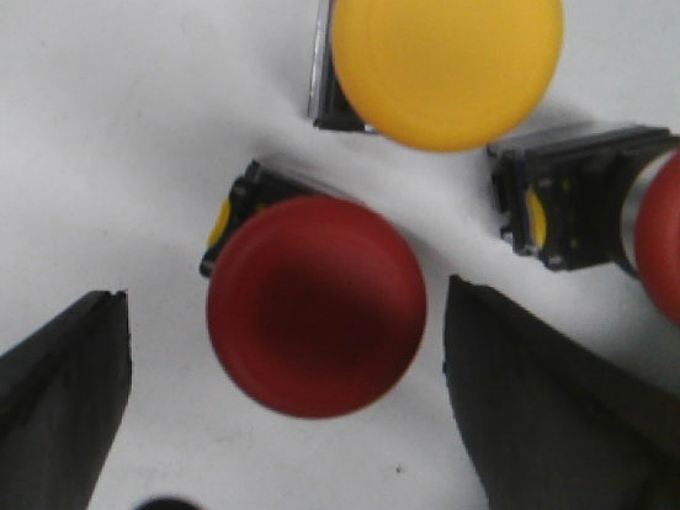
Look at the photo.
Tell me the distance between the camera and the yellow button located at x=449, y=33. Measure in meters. 0.099
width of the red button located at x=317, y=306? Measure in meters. 0.038
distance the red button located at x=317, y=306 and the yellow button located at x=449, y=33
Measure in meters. 0.050
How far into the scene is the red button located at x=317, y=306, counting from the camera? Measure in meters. 0.103
